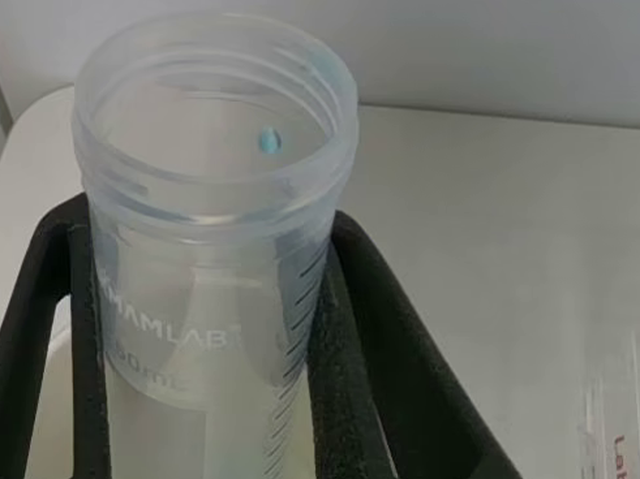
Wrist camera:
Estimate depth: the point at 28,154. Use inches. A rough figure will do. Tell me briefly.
The depth of the point at 28,154 is 12 in.
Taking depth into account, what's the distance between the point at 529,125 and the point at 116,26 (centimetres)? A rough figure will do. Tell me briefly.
The distance separating the point at 529,125 and the point at 116,26 is roughly 15 cm.
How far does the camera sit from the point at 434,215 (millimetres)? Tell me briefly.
The point at 434,215 has a depth from the camera of 298 mm.
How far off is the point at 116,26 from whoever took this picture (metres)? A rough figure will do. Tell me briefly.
The point at 116,26 appears at a camera distance of 0.29 m.
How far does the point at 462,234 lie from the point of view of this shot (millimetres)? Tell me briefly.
The point at 462,234 appears at a camera distance of 294 mm.
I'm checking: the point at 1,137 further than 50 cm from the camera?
no
